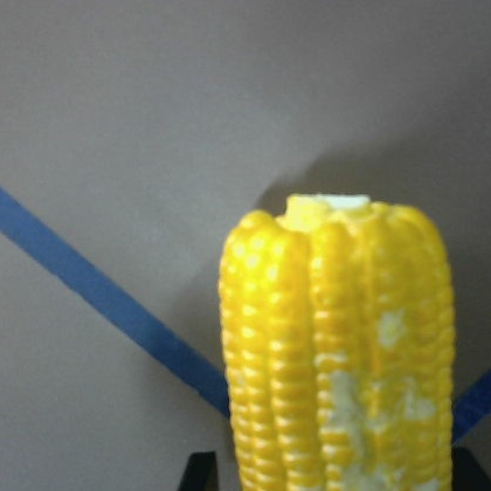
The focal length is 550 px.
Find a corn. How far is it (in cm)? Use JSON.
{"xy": [337, 295], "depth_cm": 11.2}
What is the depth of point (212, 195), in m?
0.168
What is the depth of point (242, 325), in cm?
11.9
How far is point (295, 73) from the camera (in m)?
0.156
